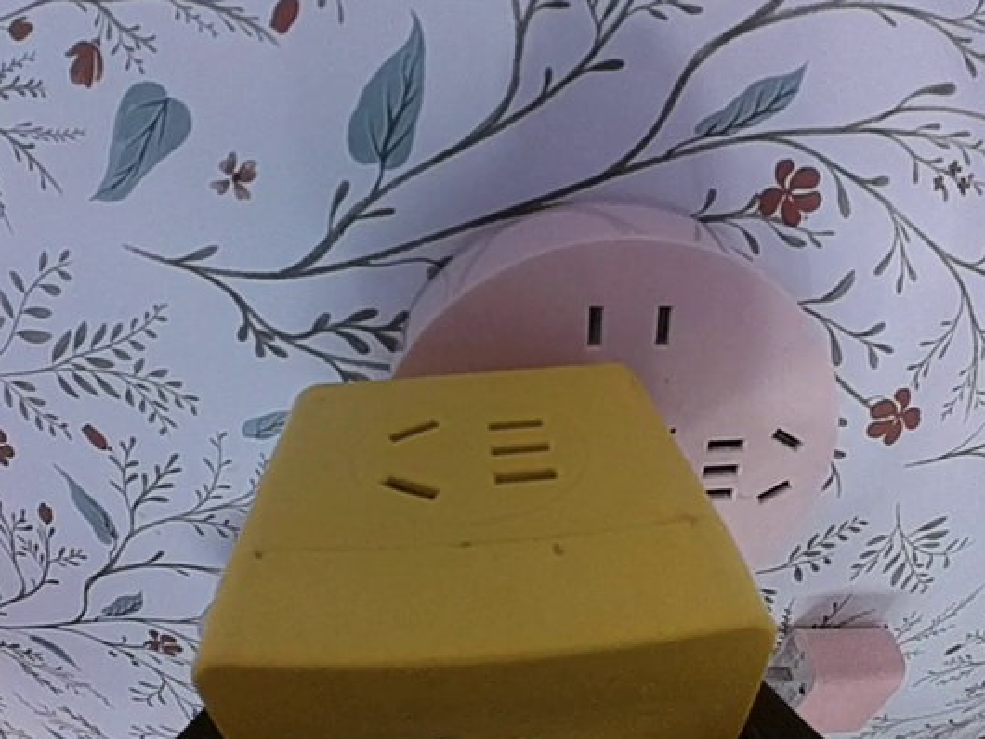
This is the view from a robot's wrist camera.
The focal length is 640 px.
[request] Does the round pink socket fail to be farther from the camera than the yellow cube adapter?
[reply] no
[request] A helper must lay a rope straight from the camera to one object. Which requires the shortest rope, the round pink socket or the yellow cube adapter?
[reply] the yellow cube adapter
